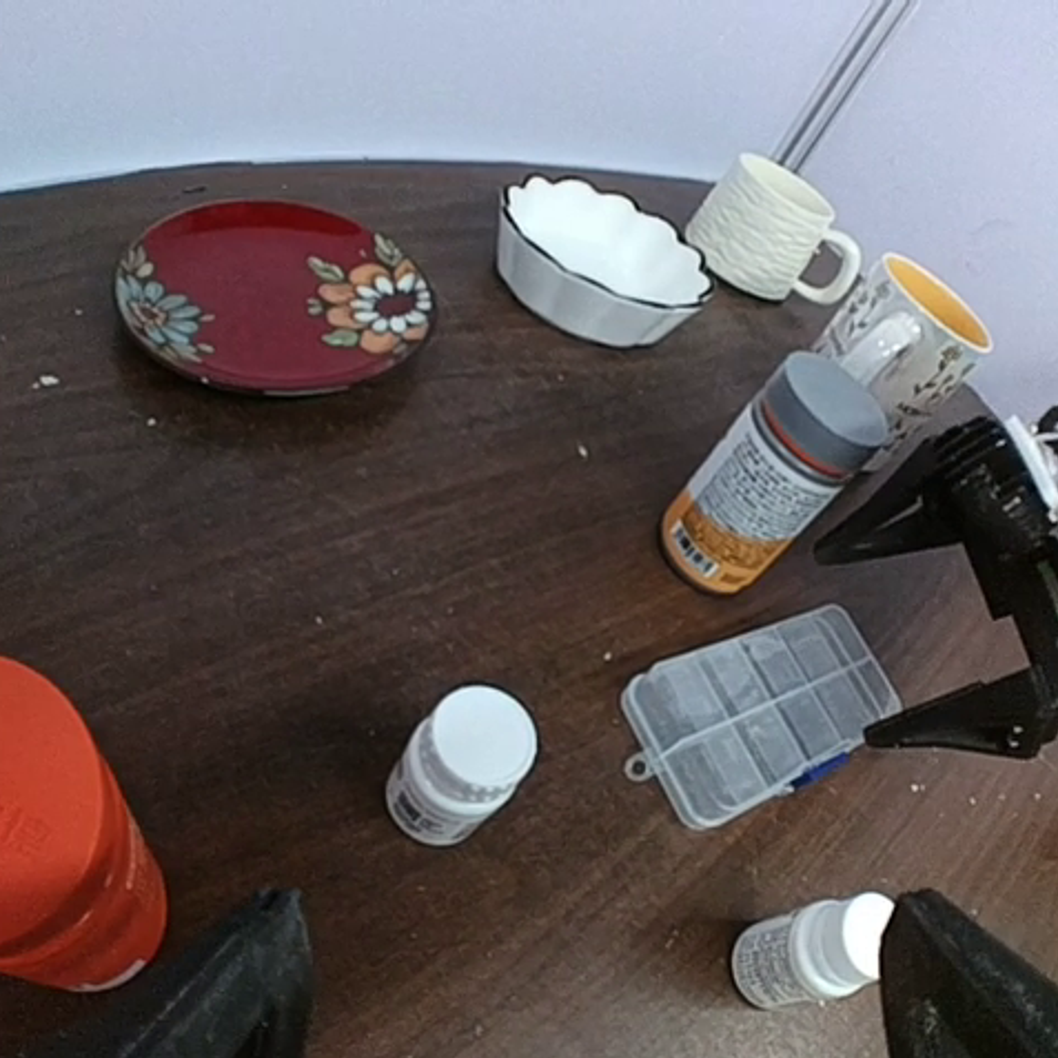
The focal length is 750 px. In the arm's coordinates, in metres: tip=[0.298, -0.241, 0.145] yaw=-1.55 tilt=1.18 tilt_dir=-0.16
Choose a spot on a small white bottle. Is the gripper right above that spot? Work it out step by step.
Small white bottle: pixel (469, 755)
Spot straight below the gripper: (414, 1013)
Offset right in the image ~ -0.004 m
Offset up in the image ~ 0.062 m
Image right, in the arm's axes = (cos(yaw), sin(yaw)) = (cos(-1.55), sin(-1.55)) = (0.021, -1.000)
Image up, in the arm's axes = (-sin(yaw), cos(yaw)) = (1.000, 0.021)
Move = offset right * image right + offset up * image up = -0.004 * (0.021, -1.000) + 0.062 * (1.000, 0.021) = (0.062, 0.005) m
New position = tip + move = (0.298, -0.241) + (0.062, 0.005) = (0.360, -0.236) m
Length of the move = sqrt(0.062**2 + 0.005**2) = 0.062 m
Lined up (within 0.02 m)? 0.062 >= 0.02, so no
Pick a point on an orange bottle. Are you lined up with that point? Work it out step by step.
Orange bottle: pixel (5, 855)
Spot straight below the gripper: (414, 1013)
Offset right in the image ~ -0.089 m
Offset up in the image ~ -0.001 m
Image right, in the arm's axes = (cos(yaw), sin(yaw)) = (cos(-1.55), sin(-1.55)) = (0.021, -1.000)
Image up, in the arm's axes = (-sin(yaw), cos(yaw)) = (1.000, 0.021)
Move = offset right * image right + offset up * image up = -0.089 * (0.021, -1.000) + (-0.001) * (1.000, 0.021) = (-0.003, 0.089) m
New position = tip + move = (0.298, -0.241) + (-0.003, 0.089) = (0.295, -0.152) m
Length of the move = sqrt((-0.003)**2 + 0.089**2) = 0.089 m
Lined up (within 0.02 m)? 0.089 >= 0.02, so no
